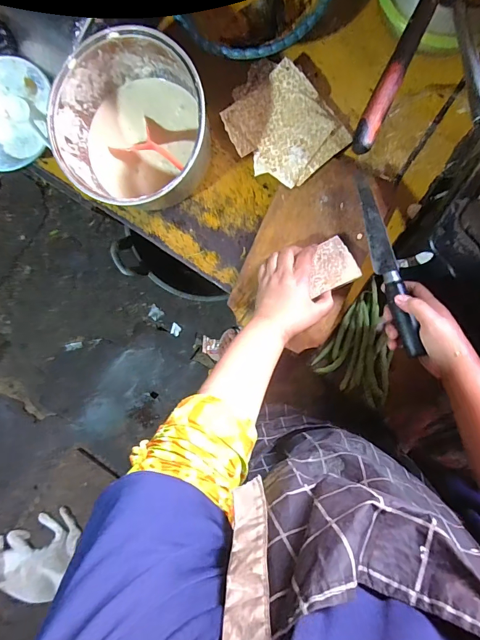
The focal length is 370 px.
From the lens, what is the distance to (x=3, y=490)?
1.359 m

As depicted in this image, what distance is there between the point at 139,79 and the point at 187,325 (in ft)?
2.615

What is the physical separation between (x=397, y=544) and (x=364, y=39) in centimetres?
62.4

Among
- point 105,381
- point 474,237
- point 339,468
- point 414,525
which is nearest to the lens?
point 414,525

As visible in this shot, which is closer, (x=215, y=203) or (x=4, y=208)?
(x=215, y=203)

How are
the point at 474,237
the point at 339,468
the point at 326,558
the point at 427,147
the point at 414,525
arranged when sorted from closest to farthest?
the point at 326,558
the point at 414,525
the point at 339,468
the point at 474,237
the point at 427,147

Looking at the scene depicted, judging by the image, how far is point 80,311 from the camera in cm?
127.1

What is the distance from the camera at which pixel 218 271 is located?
0.567 metres

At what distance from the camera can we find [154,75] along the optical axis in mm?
521

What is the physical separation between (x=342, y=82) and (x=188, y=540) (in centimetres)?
59.8

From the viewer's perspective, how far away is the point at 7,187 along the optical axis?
49.76 inches

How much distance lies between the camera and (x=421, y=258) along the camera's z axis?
0.484 m

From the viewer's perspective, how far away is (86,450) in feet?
4.153

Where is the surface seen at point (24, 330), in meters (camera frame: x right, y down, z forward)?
(-0.761, 0.038, 1.309)

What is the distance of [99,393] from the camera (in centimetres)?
125.6

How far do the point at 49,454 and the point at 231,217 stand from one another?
3.925ft

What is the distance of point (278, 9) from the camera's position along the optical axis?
1.678 feet

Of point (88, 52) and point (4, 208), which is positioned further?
point (4, 208)

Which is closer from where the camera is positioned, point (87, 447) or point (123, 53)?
point (123, 53)

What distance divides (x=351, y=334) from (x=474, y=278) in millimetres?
174

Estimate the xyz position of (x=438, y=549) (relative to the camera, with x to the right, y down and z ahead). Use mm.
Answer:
(117, 135, 218)

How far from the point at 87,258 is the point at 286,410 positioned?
0.899 metres

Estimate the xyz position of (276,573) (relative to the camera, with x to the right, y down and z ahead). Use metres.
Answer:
(0.021, 0.150, 0.218)
